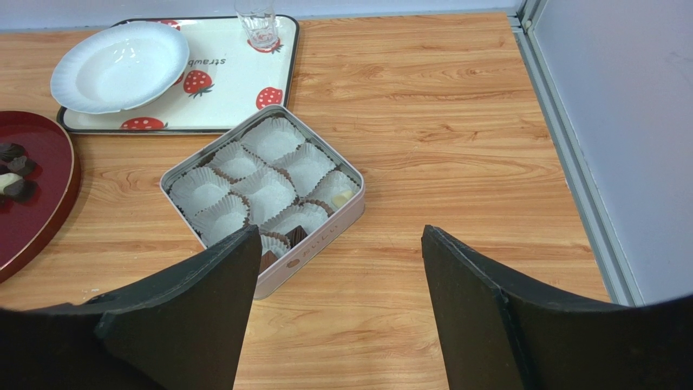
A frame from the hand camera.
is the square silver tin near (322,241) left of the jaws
Yes.
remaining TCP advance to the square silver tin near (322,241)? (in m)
Approximately 0.129 meters.
